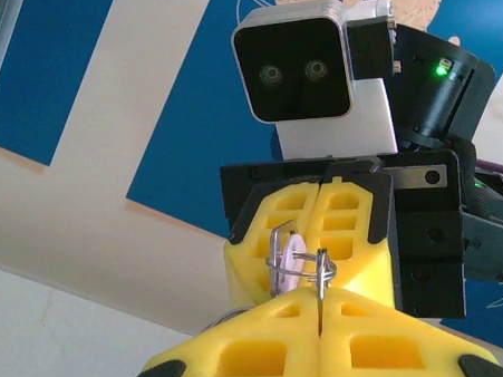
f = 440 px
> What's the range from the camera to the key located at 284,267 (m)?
Roughly 0.109 meters
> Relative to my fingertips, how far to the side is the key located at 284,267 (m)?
0.009 meters to the left
